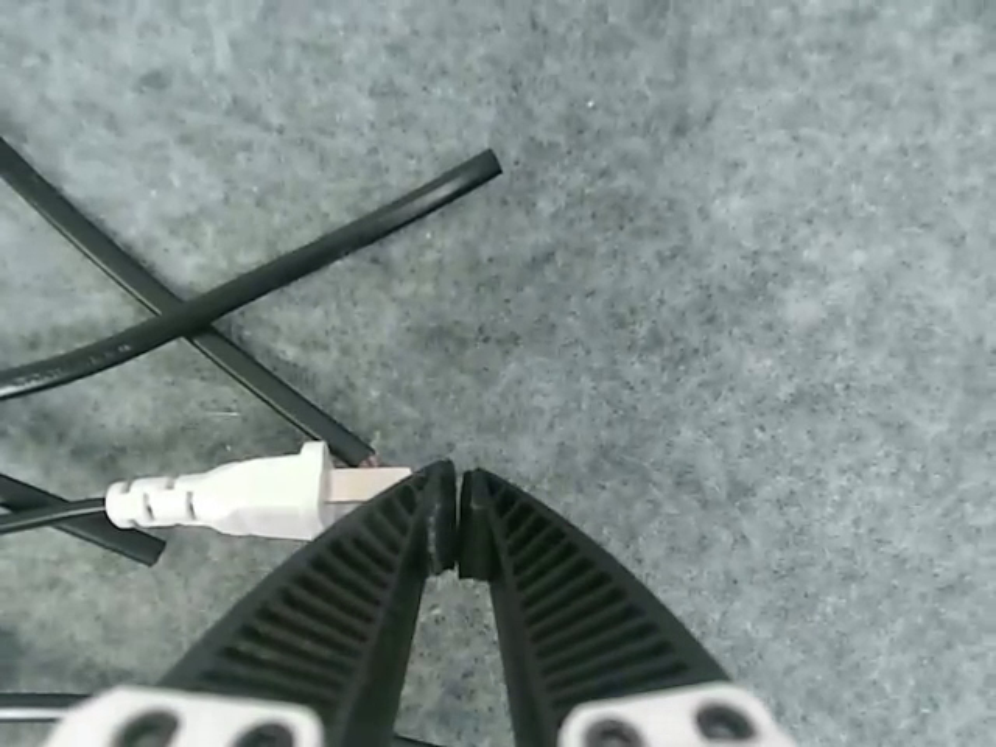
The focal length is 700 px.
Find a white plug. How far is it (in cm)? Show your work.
Pixel: (248, 498)
Opposite edges: (251, 460), (267, 538)
Size in pixels = sqrt((267 - 251)**2 + (538 - 460)**2) = 80 px
Real size ~ 1.4 cm
Distance = focal length * real size / size in pixels = 700 * 1.4 / 80 = 12.2 cm
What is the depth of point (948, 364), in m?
0.149
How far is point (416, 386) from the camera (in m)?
0.143
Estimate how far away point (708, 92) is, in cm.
14.5
